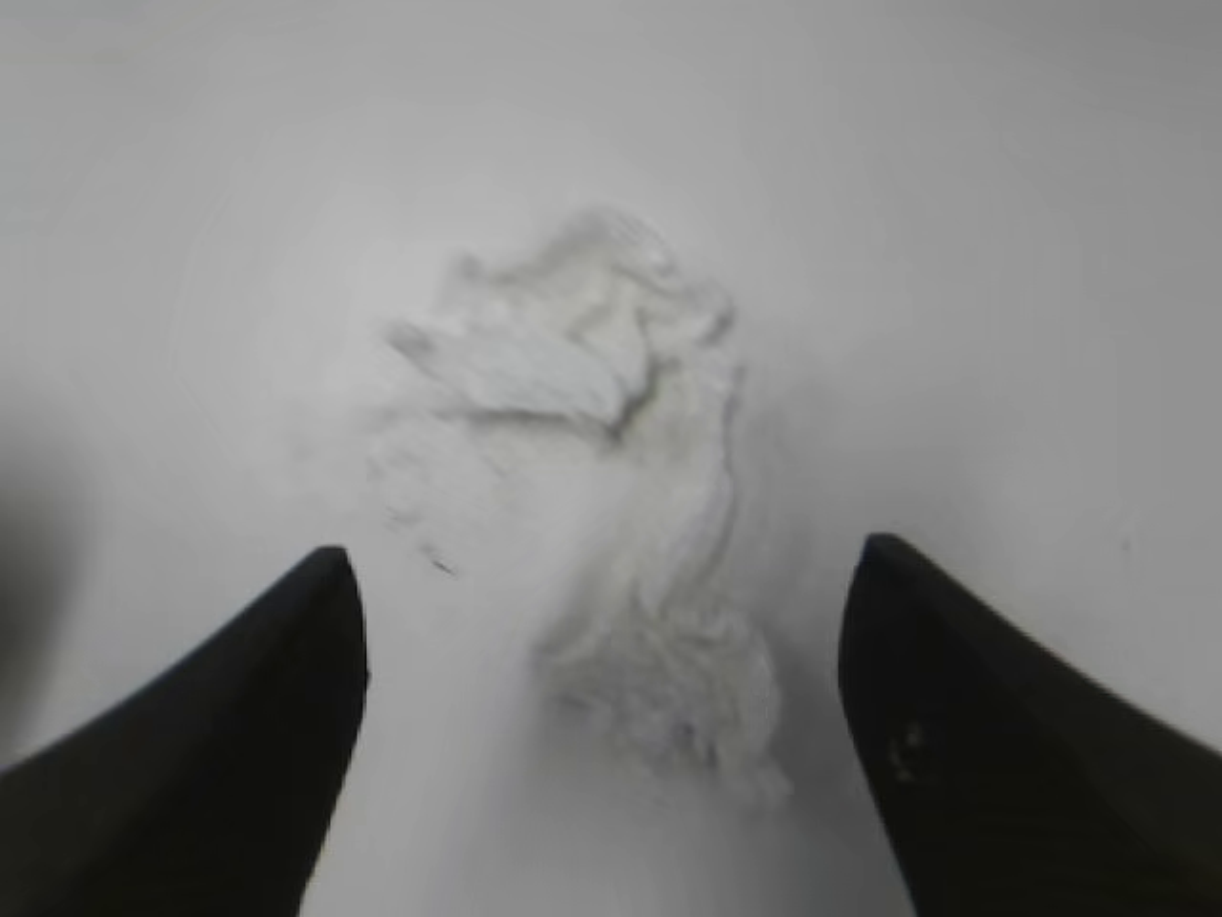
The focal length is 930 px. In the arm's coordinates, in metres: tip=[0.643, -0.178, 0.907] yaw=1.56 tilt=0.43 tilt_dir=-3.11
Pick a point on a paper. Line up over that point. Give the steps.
Paper: pixel (619, 495)
Where the gripper would land: (606, 523)
Gap right in the image ≈ 0.004 m
Gap up in the image ≈ 0.007 m
Image right, in the arm's axes = (cos(yaw), sin(yaw)) = (cos(1.56), sin(1.56)) = (0.011, 1.000)
Image up, in the arm's axes = (-sin(yaw), cos(yaw)) = (-1.000, 0.011)
Move = gap right × image right + gap up × image up = 0.004 × (0.011, 1.000) + 0.007 × (-1.000, 0.011) = (-0.007, 0.004) m
Target = tip + move = (0.643, -0.178) + (-0.007, 0.004) = (0.636, -0.174) m
Length of the move = √((-0.007)² + 0.004²) = 0.008 m
Already lined up (within 0.02 m)? 0.008 < 0.02, so yes
